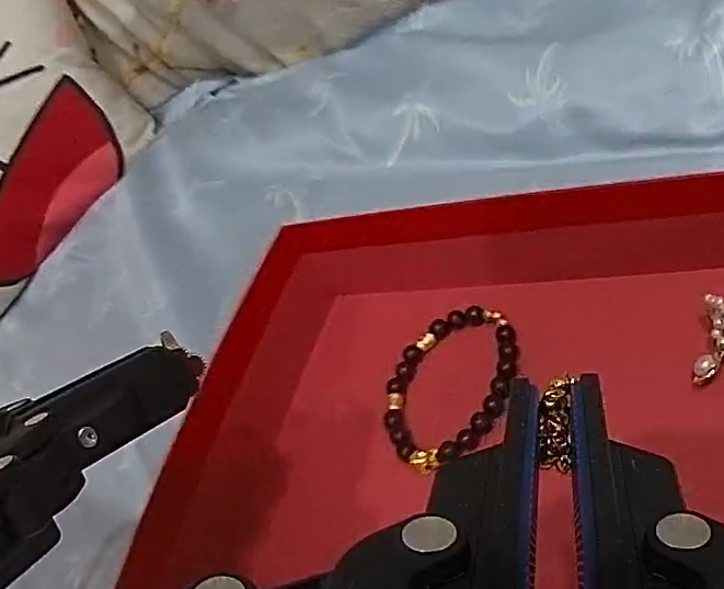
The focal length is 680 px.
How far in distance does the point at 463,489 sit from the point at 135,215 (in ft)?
1.452

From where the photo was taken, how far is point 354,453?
272 millimetres

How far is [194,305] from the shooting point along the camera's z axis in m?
0.394

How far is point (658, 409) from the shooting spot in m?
0.213

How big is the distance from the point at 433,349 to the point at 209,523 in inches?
4.71

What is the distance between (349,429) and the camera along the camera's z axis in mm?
281

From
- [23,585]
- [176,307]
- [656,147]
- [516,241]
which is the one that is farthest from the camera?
[176,307]

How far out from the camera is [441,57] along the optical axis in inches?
15.42

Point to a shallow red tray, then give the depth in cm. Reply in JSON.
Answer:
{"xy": [576, 199], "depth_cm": 23.6}

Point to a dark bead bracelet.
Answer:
(456, 385)

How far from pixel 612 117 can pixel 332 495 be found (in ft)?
0.702

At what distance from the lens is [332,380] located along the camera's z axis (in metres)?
0.304

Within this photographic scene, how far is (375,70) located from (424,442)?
26.8 centimetres

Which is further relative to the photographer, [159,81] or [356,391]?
[159,81]

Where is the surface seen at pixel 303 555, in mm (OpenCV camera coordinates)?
(-27, 100, 252)

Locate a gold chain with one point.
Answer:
(554, 429)

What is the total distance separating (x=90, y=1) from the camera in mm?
579

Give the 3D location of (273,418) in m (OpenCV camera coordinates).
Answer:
(-0.041, 0.055, 0.299)

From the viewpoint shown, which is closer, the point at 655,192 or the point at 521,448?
the point at 521,448

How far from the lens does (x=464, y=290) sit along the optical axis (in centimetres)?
29.3
